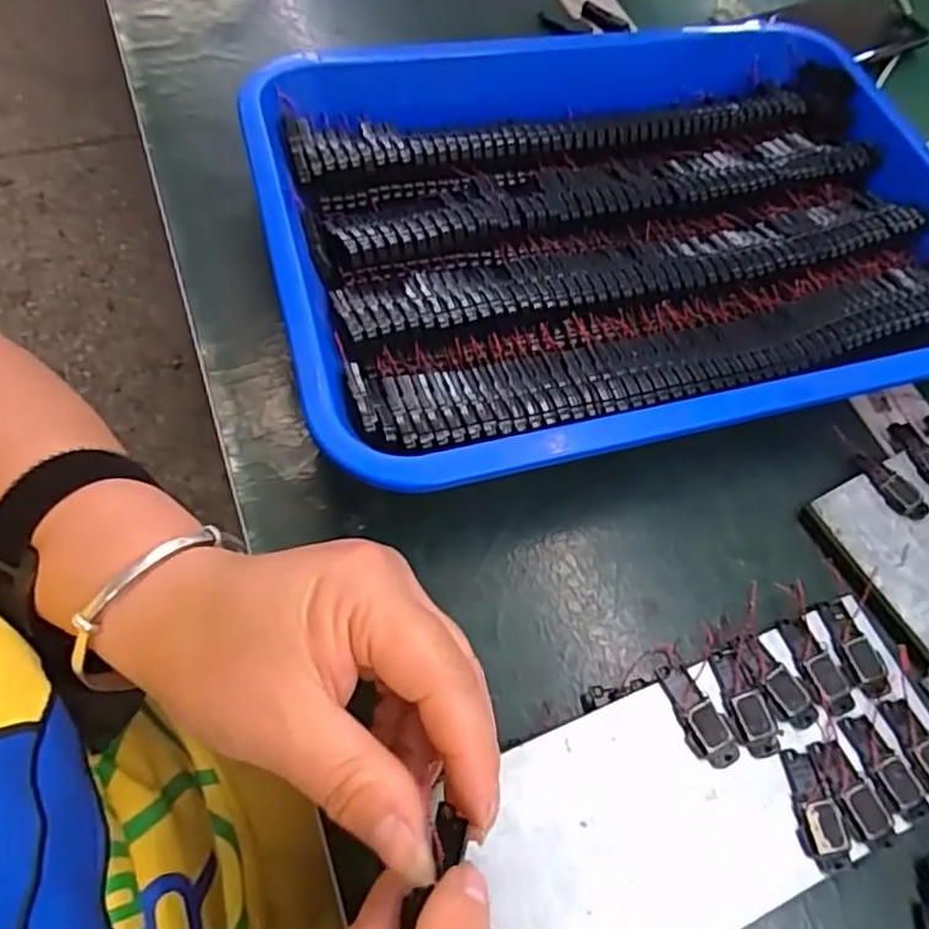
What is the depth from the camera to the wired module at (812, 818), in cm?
24.8
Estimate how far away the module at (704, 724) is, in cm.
26.2
